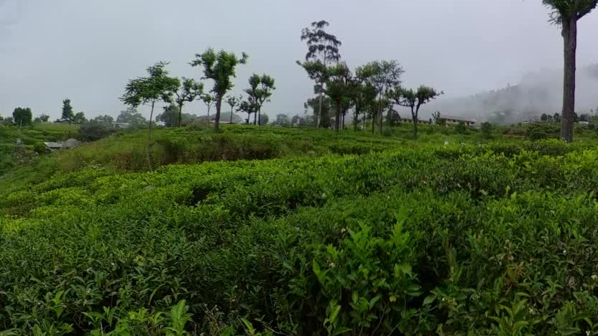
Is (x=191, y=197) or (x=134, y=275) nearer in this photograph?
(x=134, y=275)

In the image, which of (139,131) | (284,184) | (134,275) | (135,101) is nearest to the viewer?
(134,275)

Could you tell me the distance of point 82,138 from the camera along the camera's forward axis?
57883 mm

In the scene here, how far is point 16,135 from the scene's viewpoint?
205 feet

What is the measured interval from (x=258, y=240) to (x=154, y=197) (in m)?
3.08

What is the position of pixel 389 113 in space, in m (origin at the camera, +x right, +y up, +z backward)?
(10.25, 6.21, -49.44)

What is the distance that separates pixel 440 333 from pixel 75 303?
1719mm

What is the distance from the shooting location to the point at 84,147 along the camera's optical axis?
21.5 meters

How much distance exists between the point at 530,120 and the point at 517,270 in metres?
64.2

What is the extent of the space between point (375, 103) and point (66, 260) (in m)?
44.6

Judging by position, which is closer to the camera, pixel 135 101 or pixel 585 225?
pixel 585 225

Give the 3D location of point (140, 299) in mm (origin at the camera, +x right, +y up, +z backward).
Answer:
(-758, -631, -2345)

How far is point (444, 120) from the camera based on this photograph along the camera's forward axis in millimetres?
57720

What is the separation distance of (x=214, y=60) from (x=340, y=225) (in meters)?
31.1

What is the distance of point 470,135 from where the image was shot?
125ft

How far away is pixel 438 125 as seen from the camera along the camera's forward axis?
51502mm

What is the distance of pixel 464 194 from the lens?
3046 millimetres

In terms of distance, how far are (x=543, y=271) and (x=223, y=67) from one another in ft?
102

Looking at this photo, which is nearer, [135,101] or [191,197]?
[191,197]

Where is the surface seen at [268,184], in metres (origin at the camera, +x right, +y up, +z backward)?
(-0.28, -0.16, -4.50)

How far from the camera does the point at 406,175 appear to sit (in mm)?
3838

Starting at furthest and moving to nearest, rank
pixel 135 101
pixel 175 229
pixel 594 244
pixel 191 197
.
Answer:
pixel 135 101 → pixel 191 197 → pixel 175 229 → pixel 594 244

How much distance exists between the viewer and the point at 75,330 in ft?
8.27
